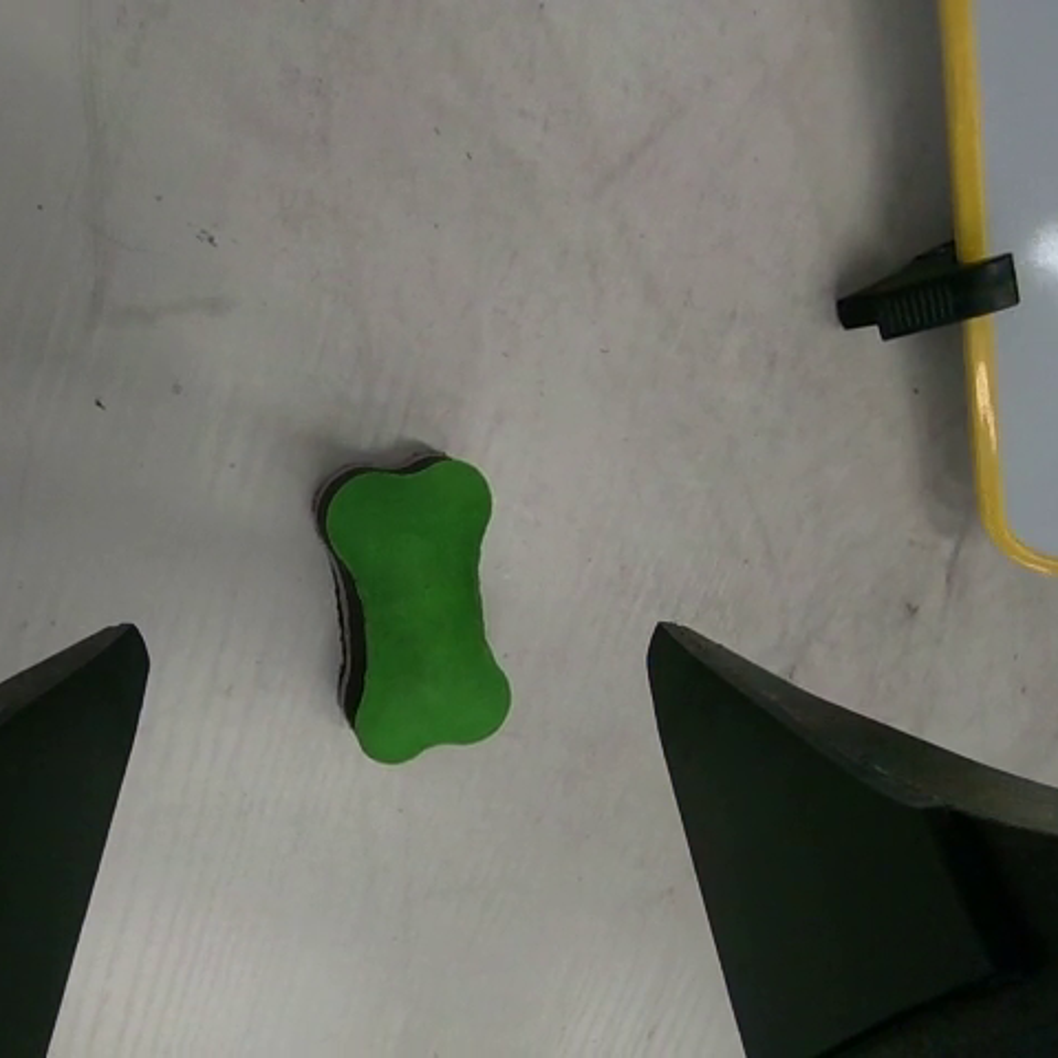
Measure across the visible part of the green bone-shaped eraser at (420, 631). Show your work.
True span ≈ 6.8 cm
Endpoints: (398, 468), (436, 746)
Span in pixels = sqrt((436 - 398)^2 + (746 - 468)^2) = 281 px
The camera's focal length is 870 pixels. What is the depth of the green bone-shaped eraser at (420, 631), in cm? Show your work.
Depth = focal length * true span / span in pixels = 870 * 6.8 / 281 = 21.1 cm
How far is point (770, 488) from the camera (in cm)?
24.2
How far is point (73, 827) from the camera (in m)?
0.119
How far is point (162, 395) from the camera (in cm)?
19.0
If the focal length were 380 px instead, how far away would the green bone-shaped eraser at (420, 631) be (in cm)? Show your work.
Depth = focal length * true span / span in pixels = 380 * 6.8 / 281 = 9.2 cm
